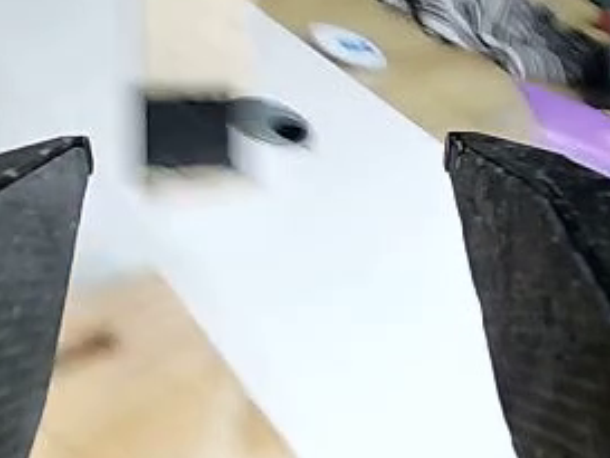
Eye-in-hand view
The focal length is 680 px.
**Next: depth of the spot at (x=454, y=36) minus depth of the spot at (x=224, y=447). I need it in cm. Round it. Number only.**
55

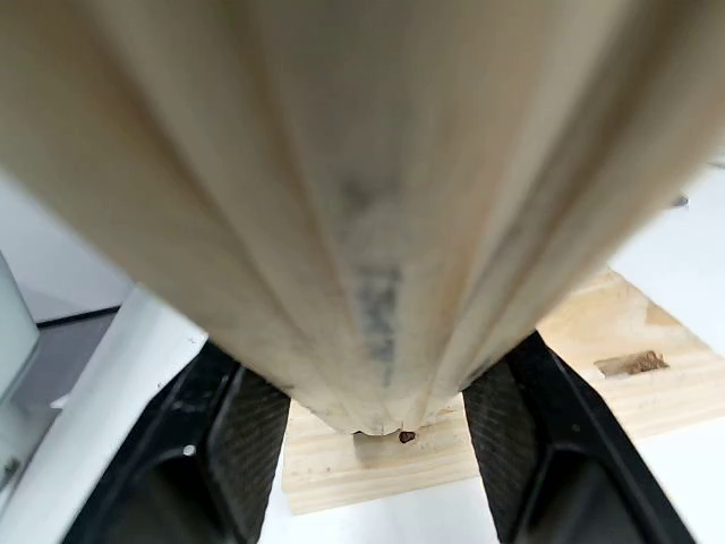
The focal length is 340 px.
**Next: depth of the spot at (x=332, y=372) minus depth of the spot at (x=222, y=213). I need it in cm. Round it. Number only.**
2

